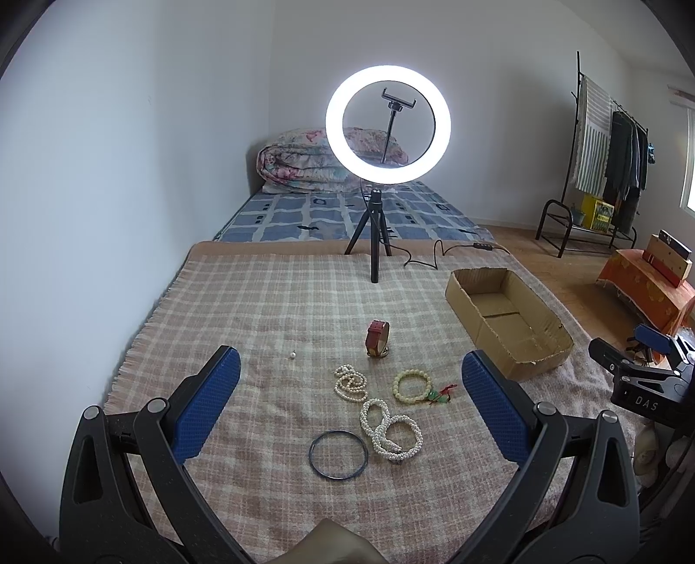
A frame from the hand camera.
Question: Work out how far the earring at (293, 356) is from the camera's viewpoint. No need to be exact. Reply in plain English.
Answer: The z-distance from the camera to the earring at (293, 356) is 398 mm.

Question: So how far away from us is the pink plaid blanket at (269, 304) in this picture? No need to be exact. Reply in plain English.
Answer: As far as I can tell, the pink plaid blanket at (269, 304) is 508 mm from the camera.

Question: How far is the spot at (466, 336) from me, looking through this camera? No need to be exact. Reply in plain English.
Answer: The scene depth at the spot at (466, 336) is 447 mm.

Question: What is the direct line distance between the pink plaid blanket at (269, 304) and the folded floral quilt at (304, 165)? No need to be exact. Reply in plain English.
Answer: The vector from the pink plaid blanket at (269, 304) to the folded floral quilt at (304, 165) has a length of 907 mm.

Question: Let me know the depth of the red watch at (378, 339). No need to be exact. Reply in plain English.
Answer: The scene depth at the red watch at (378, 339) is 385 mm.

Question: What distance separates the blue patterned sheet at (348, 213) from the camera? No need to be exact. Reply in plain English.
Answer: The distance between the camera and the blue patterned sheet at (348, 213) comes out to 1033 mm.

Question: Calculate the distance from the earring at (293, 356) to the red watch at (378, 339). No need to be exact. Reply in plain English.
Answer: In the real scene, the earring at (293, 356) and the red watch at (378, 339) are separated by 134 mm, point to point.

